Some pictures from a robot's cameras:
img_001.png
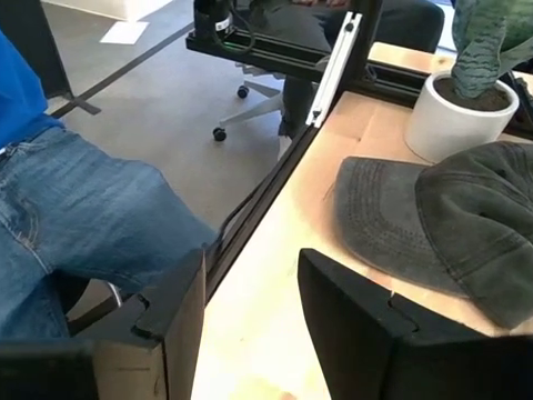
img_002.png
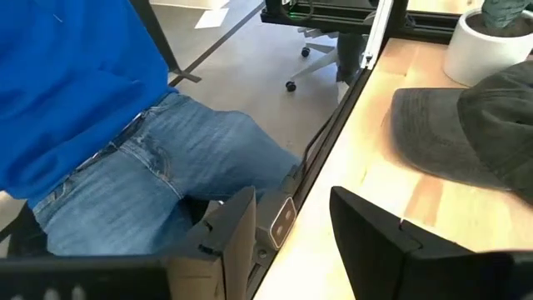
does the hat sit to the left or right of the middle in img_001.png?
Right.

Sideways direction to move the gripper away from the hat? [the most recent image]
Left.

